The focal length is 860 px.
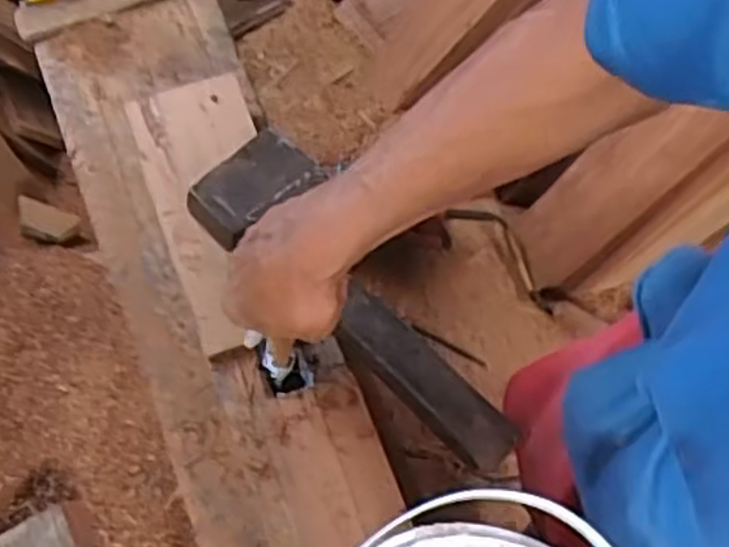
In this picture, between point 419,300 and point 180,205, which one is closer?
point 180,205

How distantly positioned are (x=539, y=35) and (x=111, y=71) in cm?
49.3

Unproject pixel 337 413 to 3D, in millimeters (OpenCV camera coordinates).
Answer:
(-21, 106, 649)

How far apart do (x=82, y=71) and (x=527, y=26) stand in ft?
1.636

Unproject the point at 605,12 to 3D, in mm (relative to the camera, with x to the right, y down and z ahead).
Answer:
(102, -111, 389)

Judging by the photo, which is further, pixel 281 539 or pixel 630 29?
pixel 281 539

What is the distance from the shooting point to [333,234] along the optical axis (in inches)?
19.19

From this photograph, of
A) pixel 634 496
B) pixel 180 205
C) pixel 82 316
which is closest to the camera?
pixel 634 496

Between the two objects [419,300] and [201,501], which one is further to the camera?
[419,300]

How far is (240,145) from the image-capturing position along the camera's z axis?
727 millimetres

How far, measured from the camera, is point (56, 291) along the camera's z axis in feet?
3.374

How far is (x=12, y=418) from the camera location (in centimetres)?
90.0

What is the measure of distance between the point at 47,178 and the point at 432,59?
0.600m

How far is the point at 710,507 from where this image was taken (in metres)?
0.373

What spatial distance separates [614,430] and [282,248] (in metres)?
0.229

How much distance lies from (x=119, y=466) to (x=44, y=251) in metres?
0.361

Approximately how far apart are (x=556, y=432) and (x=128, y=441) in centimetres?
43.3

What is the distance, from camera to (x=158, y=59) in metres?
0.807

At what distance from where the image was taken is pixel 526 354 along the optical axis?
4.354 feet

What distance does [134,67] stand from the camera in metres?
0.804

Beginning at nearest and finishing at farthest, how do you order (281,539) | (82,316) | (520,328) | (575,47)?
(575,47)
(281,539)
(82,316)
(520,328)

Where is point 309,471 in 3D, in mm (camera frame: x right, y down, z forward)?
(-41, 147, 633)

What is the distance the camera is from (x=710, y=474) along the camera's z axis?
1.225ft
